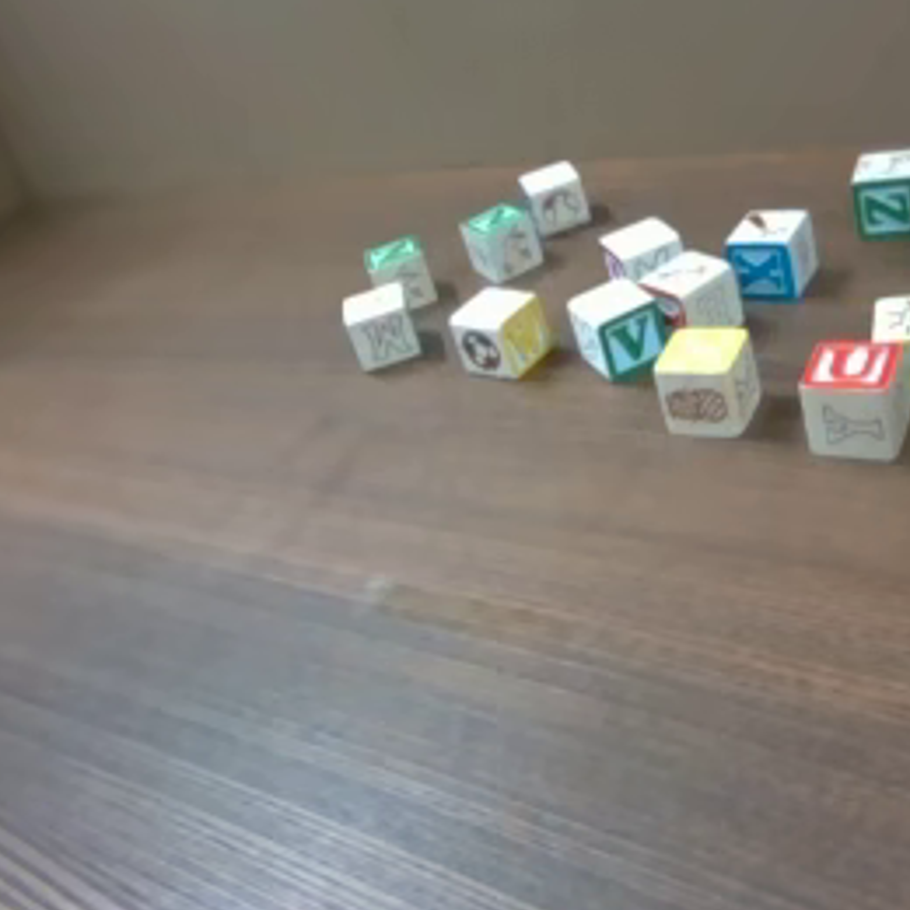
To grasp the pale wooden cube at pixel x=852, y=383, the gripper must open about 3.5 centimeters.
